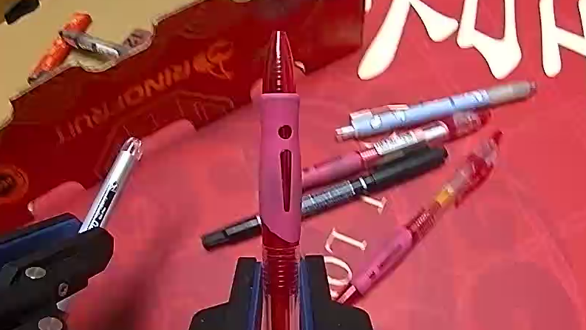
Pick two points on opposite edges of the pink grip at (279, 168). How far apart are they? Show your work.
True size: about 3.8 cm
Edges: (278, 93), (281, 237)
Size in the image = sqrt((281 - 278)^2 + (237 - 93)^2) = 144 px
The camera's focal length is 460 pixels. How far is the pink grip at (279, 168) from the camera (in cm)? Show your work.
Depth = focal length * true size / size in the image = 460 * 3.8 / 144 = 12.1 cm
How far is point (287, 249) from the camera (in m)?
0.121
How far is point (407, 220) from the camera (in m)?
0.232
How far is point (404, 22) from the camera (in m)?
0.314
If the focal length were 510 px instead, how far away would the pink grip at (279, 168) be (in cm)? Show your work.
Depth = focal length * true size / size in the image = 510 * 3.8 / 144 = 13.5 cm
